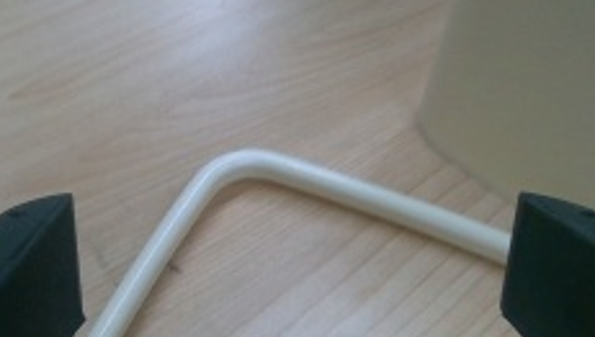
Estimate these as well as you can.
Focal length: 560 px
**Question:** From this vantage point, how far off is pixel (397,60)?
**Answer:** 30.1 centimeters

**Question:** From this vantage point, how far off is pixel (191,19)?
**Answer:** 30.6 centimeters

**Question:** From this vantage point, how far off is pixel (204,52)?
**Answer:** 29.0 centimeters

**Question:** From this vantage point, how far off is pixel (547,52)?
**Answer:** 21.0 centimeters

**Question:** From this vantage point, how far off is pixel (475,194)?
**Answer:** 24.9 centimeters

